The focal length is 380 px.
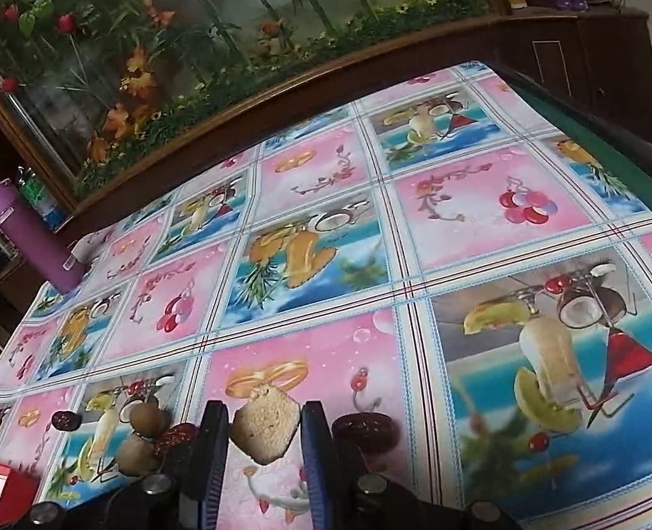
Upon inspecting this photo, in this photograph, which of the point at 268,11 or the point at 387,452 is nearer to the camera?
the point at 387,452

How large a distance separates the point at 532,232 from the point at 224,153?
1140 mm

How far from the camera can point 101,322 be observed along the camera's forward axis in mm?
359

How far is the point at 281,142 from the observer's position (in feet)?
1.588

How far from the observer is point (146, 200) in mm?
1286

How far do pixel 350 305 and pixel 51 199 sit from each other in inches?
60.40

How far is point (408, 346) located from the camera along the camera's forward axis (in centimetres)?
19.0

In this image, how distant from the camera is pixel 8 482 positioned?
17.4 cm

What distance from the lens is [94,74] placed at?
106.1cm

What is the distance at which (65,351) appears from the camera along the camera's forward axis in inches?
13.73

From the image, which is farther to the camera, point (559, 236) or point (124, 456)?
point (559, 236)

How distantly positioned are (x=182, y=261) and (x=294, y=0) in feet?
3.557

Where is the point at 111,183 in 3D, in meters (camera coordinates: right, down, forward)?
(-0.780, -0.327, 1.237)

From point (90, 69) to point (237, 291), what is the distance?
129.8 centimetres

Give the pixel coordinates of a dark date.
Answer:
(364,429)

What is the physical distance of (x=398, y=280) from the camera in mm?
231

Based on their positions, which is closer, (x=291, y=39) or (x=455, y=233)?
(x=455, y=233)

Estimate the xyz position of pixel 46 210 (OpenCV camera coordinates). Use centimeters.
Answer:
(-112.7, -26.6, 124.7)
